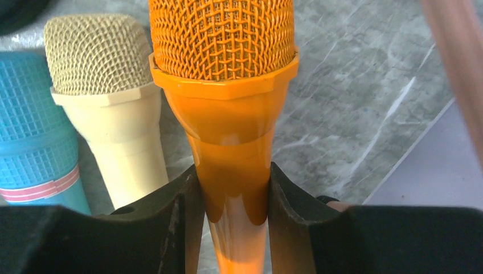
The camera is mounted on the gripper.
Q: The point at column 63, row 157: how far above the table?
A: It's 1.2 in up.
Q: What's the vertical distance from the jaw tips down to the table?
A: The tips are 1.0 in up.
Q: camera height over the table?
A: The camera is at 6.1 in.
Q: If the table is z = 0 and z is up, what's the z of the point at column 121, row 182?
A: Its height is 1.5 in.
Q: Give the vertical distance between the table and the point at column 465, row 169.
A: It's 0.0 in up.
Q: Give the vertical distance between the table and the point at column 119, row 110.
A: Its height is 1.8 in.
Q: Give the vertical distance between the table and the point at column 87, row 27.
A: It's 1.5 in up.
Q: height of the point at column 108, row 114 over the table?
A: It's 1.8 in up.
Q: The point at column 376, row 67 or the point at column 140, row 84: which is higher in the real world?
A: The point at column 140, row 84 is higher.
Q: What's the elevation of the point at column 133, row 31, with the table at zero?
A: It's 1.3 in up.
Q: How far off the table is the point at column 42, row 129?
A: Its height is 1.4 in.
